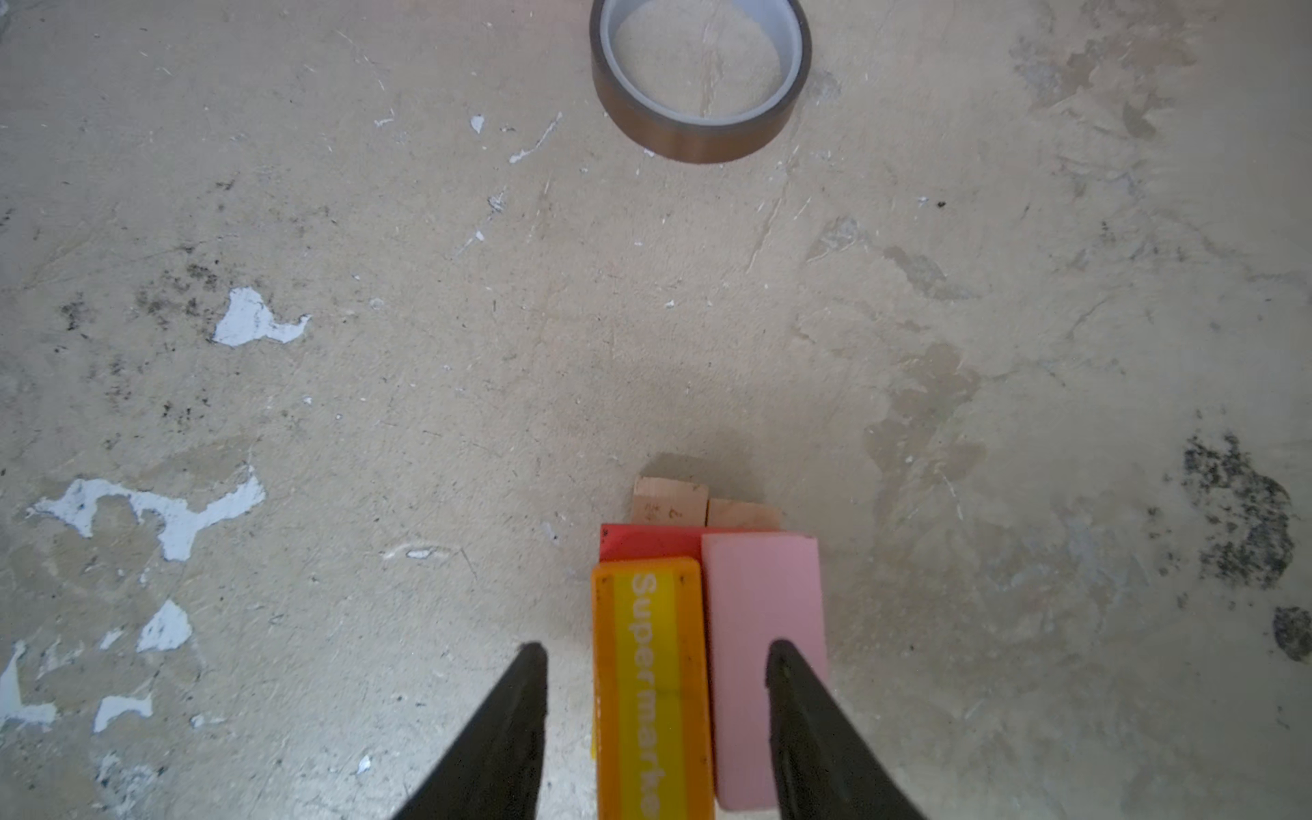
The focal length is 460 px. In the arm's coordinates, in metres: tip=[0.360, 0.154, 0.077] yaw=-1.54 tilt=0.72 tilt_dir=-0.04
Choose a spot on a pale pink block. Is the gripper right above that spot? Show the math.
Pale pink block: pixel (762, 624)
Going straight down, the gripper lands at: (643, 645)
Error right in the picture: about 0.030 m
Error up in the picture: about 0.005 m
Picture right, in the arm's axes = (cos(yaw), sin(yaw)) = (cos(-1.54), sin(-1.54)) = (0.031, -1.000)
Picture up, in the arm's axes = (-sin(yaw), cos(yaw)) = (1.000, 0.031)
Move = error right * picture right + error up * picture up = 0.030 * (0.031, -1.000) + 0.005 * (1.000, 0.031) = (0.006, -0.030) m
Goal = tip + move = (0.360, 0.154) + (0.006, -0.030) = (0.366, 0.124) m
Distance to move = sqrt(0.006^2 + (-0.030)^2) = 0.031 m
Lined up (within 0.02 m)? 0.031 >= 0.02, so no
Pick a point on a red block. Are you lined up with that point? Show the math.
Red block: pixel (639, 544)
Going straight down, the gripper lands at: (643, 645)
Error right in the picture: about 0.000 m
Error up in the picture: about 0.023 m
Picture right, in the arm's axes = (cos(yaw), sin(yaw)) = (cos(-1.54), sin(-1.54)) = (0.031, -1.000)
Picture up, in the arm's axes = (-sin(yaw), cos(yaw)) = (1.000, 0.031)
Move = error right * picture right + error up * picture up = 0.000 * (0.031, -1.000) + 0.023 * (1.000, 0.031) = (0.023, 0.001) m
Goal = tip + move = (0.360, 0.154) + (0.023, 0.001) = (0.383, 0.155) m
Distance to move = sqrt(0.023^2 + 0.001^2) = 0.023 m
Lined up (within 0.02 m)? 0.023 >= 0.02, so no
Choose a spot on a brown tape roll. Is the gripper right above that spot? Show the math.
Brown tape roll: pixel (699, 77)
Going straight down, the gripper lands at: (643, 645)
Error right in the picture: about 0.025 m
Error up in the picture: about 0.207 m
Picture right, in the arm's axes = (cos(yaw), sin(yaw)) = (cos(-1.54), sin(-1.54)) = (0.031, -1.000)
Picture up, in the arm's axes = (-sin(yaw), cos(yaw)) = (1.000, 0.031)
Move = error right * picture right + error up * picture up = 0.025 * (0.031, -1.000) + 0.207 * (1.000, 0.031) = (0.208, -0.019) m
Goal = tip + move = (0.360, 0.154) + (0.208, -0.019) = (0.568, 0.135) m
Distance to move = sqrt(0.208^2 + (-0.019)^2) = 0.209 m
Lined up (within 0.02 m)? 0.209 >= 0.02, so no
